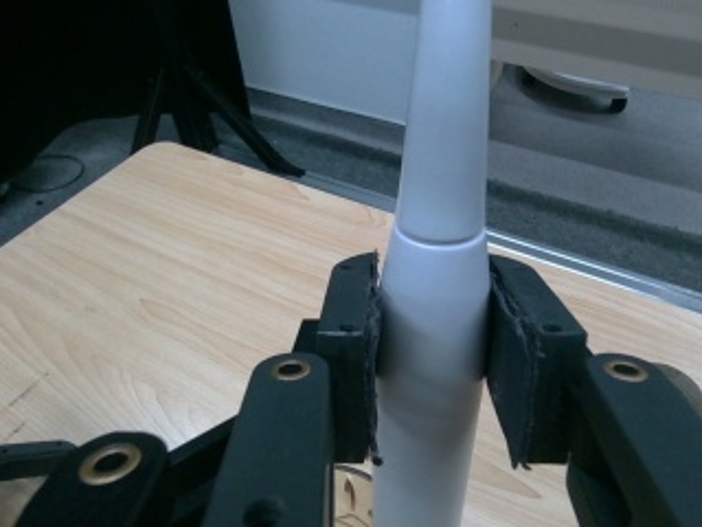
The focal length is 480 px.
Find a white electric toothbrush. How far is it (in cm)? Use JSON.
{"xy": [439, 198], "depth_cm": 7.9}
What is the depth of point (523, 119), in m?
1.64
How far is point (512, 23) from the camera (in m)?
1.17
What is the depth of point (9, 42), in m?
1.22
